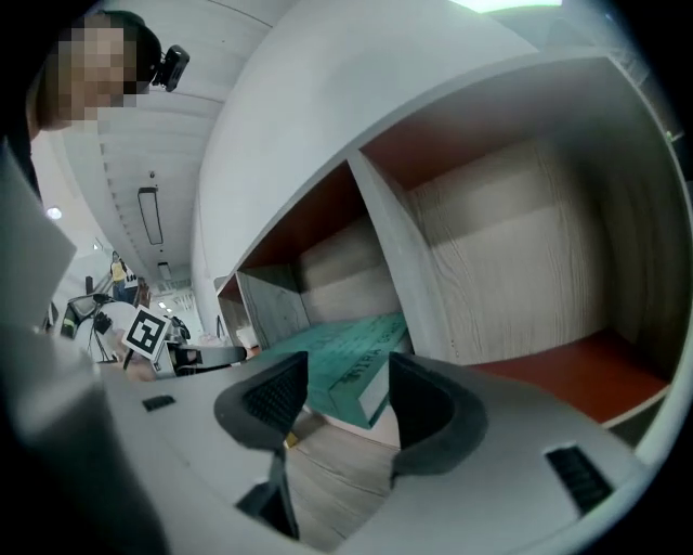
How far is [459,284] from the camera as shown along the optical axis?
18.7cm

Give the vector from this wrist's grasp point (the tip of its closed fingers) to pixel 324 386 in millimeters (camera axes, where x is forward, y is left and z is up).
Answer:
(20, 12, -44)

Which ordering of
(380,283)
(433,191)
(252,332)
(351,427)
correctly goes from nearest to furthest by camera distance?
(433,191) < (380,283) < (351,427) < (252,332)

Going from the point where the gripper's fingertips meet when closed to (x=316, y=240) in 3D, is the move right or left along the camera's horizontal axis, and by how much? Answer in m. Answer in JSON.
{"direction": "left", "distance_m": 0.049}

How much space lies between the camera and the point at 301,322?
37.1 cm

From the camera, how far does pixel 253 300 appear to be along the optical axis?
0.30 meters

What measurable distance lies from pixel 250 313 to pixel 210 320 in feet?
7.08

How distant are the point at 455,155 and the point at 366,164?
11.8 centimetres

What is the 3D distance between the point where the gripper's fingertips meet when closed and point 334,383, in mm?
48

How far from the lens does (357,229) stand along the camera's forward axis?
26.6 cm

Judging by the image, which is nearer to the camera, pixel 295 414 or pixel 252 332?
pixel 295 414

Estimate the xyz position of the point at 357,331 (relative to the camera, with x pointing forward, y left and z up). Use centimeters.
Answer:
(23.2, -1.7, -8.2)

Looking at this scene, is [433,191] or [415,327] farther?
[433,191]

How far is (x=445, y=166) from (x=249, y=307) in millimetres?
389

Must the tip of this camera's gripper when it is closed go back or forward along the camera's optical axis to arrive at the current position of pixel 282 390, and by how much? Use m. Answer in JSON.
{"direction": "back", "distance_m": 0.038}

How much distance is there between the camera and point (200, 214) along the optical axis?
47.09 inches

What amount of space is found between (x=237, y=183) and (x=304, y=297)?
0.57 metres

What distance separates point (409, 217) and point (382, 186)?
60 mm

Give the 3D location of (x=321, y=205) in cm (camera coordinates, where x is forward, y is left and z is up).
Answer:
(17.9, 2.9, 8.1)

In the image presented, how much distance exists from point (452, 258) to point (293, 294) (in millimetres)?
330

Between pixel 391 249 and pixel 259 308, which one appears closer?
pixel 391 249

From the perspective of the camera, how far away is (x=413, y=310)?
0.327 ft

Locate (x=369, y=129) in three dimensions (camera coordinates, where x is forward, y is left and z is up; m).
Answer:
(0.097, -0.017, 0.108)

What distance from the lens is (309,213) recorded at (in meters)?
0.19

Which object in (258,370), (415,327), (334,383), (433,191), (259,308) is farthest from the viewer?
(259,308)

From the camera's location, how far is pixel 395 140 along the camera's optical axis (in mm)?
103

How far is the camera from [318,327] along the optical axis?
0.33m
